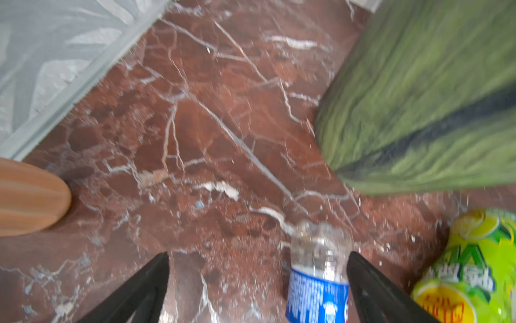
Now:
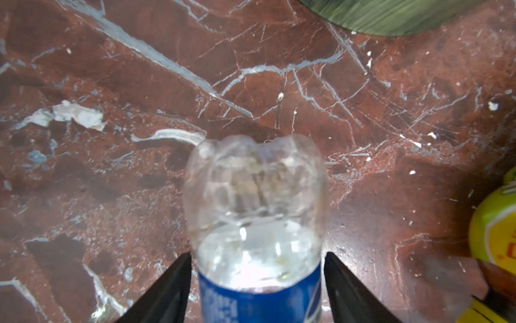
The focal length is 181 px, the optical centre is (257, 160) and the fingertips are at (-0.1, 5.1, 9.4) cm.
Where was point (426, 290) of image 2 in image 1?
out of view
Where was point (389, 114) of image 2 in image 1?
[368, 230]
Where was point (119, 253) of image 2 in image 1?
[224, 272]
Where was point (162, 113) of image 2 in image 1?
[266, 200]
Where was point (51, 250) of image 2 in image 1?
[185, 260]
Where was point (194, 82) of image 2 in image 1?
[284, 190]
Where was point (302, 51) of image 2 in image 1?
[332, 191]
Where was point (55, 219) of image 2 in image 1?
[195, 240]
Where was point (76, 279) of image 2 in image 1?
[193, 283]
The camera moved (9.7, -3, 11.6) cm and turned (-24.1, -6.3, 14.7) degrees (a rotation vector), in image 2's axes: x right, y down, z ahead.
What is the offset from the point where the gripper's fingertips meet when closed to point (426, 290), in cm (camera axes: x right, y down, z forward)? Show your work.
Same point in image 1: out of view, so can't triangulate
Estimated depth ≈ 12.4 cm
Right of the camera ≈ 11.6 cm
Down from the camera ≈ 8.3 cm
From the fingertips = (right, down, depth) − fingertips = (11.6, 8.3, 12.4) − (-0.1, 5.1, 9.4) = (11.7, 3.2, 3.0) cm
Between the fingers? no
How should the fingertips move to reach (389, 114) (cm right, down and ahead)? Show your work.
Same point in image 1: (368, 230)
Lens distortion: small
With the camera's turn undone = (368, 230) rotated by (24.1, 6.3, -14.7) degrees = (398, 120)
Parallax in x = 398 − 389 = 9 px, too small to triangulate
Estimated depth ≈ 11.6 cm
Right of the camera ≈ 8.5 cm
Down from the camera ≈ -2.8 cm
From the fingertips = (right, down, depth) − fingertips = (8.5, -2.8, 11.6) − (-0.1, 5.1, 9.4) = (8.6, -7.9, 2.2) cm
Between the fingers? no
